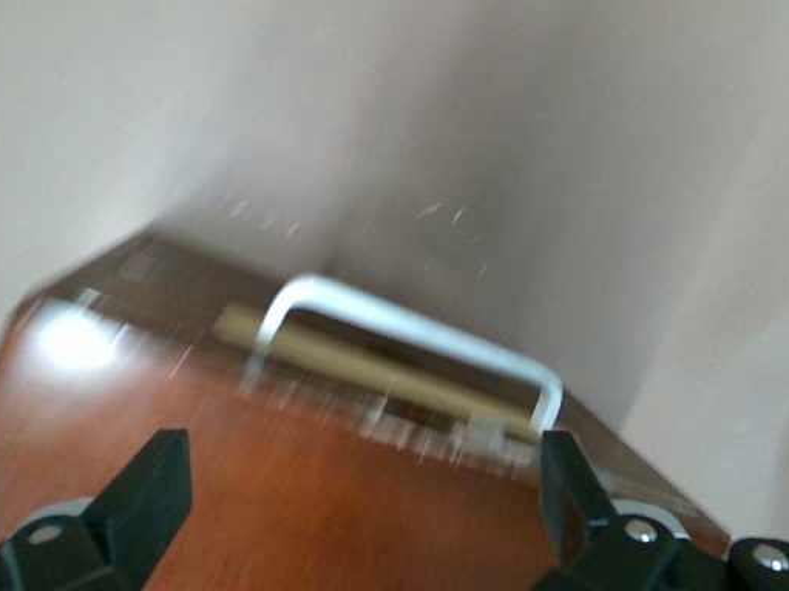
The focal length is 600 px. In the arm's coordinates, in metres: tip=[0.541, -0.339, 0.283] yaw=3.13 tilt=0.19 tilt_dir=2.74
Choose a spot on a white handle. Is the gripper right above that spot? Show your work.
White handle: at (326, 297)
Spot straight below the gripper: (331, 297)
Offset right in the image ≈ -0.003 m
Offset up in the image ≈ 0.001 m
Image right, in the arm's axes = (cos(yaw), sin(yaw)) = (cos(3.13), sin(3.13)) = (-1.000, 0.012)
Image up, in the arm's axes = (-sin(yaw), cos(yaw)) = (-0.012, -1.000)
Move = offset right * image right + offset up * image up = -0.003 * (-1.000, 0.012) + 0.001 * (-0.012, -1.000) = (0.003, -0.001) m
Target = tip + move = (0.541, -0.339) + (0.003, -0.001) = (0.544, -0.340) m
Distance to move = sqrt(0.003^2 + (-0.001)^2) = 0.003 m
Lined up (within 0.02 m)? 0.003 < 0.02, so yes
